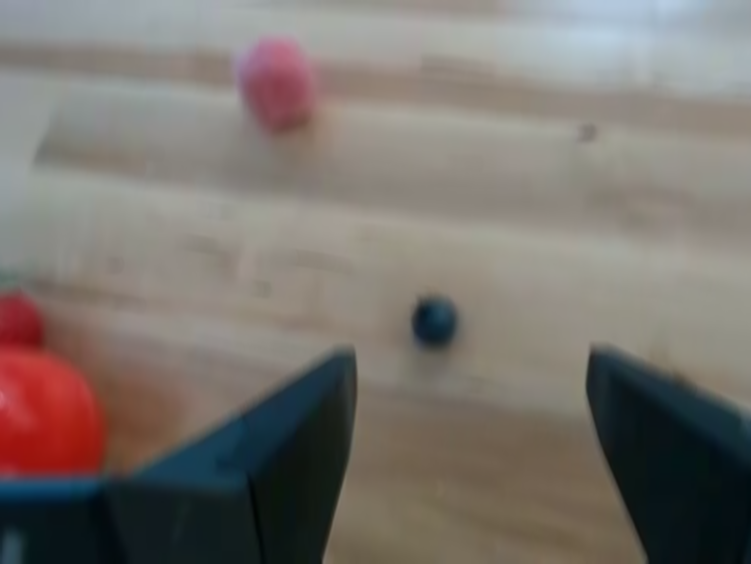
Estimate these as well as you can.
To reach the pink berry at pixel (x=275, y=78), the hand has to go left.
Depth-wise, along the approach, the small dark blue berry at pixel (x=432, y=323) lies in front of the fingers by 0.043 m.
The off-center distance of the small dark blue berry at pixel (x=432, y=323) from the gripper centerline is 0.010 m to the left.
